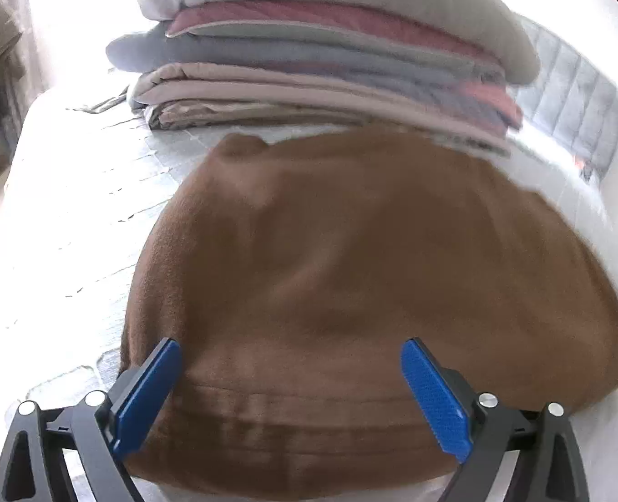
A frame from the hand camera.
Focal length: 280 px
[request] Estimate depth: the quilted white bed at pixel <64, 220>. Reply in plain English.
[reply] Seen from the camera, the quilted white bed at pixel <64, 220> lies at a depth of 26.2 cm.
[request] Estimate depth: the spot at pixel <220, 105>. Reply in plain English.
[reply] Seen from the camera, the spot at pixel <220, 105> lies at a depth of 40.9 cm.
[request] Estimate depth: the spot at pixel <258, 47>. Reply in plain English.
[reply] Seen from the camera, the spot at pixel <258, 47> lies at a depth of 39.0 cm.
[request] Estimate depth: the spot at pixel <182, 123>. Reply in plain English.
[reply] Seen from the camera, the spot at pixel <182, 123> lies at a depth of 41.4 cm.
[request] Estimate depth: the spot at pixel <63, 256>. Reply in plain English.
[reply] Seen from the camera, the spot at pixel <63, 256> lies at a depth of 22.9 cm.
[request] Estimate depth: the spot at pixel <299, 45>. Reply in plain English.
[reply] Seen from the camera, the spot at pixel <299, 45> lies at a depth of 40.0 cm.
